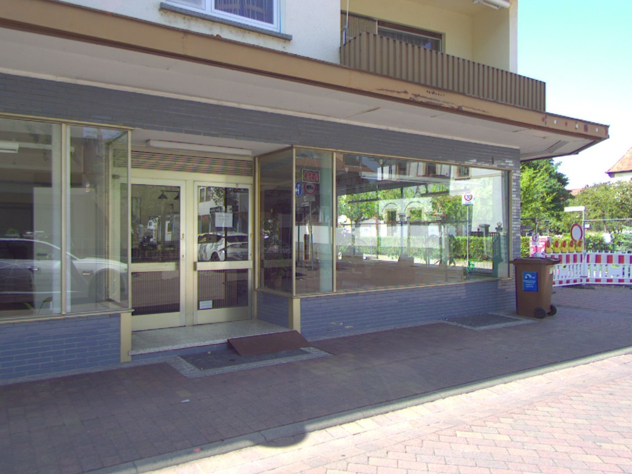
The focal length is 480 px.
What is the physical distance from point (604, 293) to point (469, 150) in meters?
6.31

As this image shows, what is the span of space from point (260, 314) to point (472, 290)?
4197 millimetres

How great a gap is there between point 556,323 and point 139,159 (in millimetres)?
7081

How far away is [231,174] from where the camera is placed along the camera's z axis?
7.53 m

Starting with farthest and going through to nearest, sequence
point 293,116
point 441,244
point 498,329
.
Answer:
point 441,244, point 498,329, point 293,116

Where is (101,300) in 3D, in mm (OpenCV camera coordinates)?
(-2894, 833, 6237)

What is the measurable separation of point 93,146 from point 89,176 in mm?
769

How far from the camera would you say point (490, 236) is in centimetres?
1031

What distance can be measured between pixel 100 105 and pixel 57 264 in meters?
1.79

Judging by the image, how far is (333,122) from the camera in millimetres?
7290

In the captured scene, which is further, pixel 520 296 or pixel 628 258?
pixel 628 258

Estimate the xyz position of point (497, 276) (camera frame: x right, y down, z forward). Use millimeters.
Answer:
(3496, 730, 9918)

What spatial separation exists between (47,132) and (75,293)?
8.73 ft

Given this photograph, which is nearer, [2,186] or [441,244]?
[441,244]

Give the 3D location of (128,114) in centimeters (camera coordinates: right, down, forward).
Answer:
(-221, -139, 545)

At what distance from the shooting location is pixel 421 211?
1094 inches

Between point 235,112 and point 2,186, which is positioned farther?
point 2,186

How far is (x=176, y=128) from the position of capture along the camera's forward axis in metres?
5.83

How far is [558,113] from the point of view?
327 inches

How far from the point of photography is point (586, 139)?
31.5ft

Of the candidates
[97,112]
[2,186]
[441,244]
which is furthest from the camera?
[2,186]

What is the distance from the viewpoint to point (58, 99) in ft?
16.3

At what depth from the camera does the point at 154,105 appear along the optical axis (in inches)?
221
